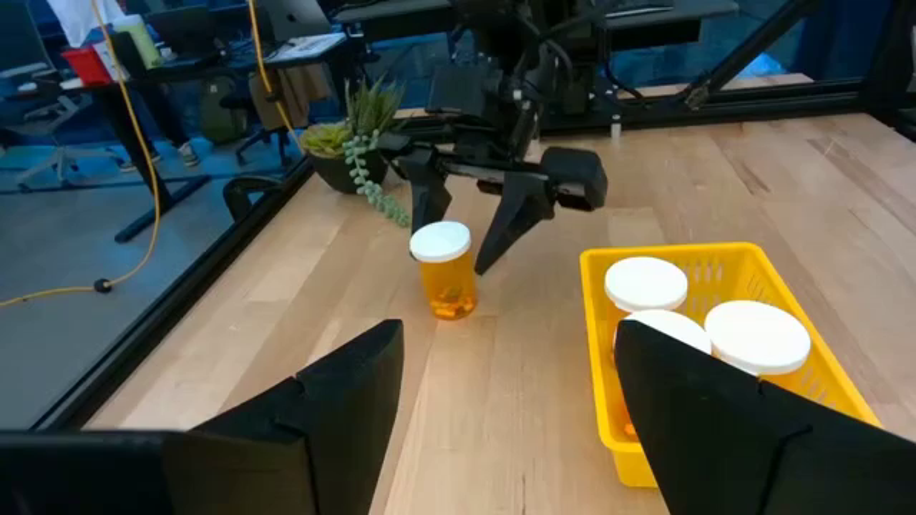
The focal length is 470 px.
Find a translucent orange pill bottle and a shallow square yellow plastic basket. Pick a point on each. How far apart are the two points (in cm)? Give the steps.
Translucent orange pill bottle: at (440, 242), depth ≈ 34.6 cm
Shallow square yellow plastic basket: at (730, 271), depth ≈ 31.1 cm
Offset in the image plane ≈ 19.8 cm
Depth offset = 34.6 − 31.1 = 3.5 cm
Distance = √(offset in the image plane² + depth offset²) = √(19.8² + 3.5²) = 20.1 cm
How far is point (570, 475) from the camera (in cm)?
25.5
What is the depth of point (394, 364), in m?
0.09
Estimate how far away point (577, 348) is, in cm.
33.0
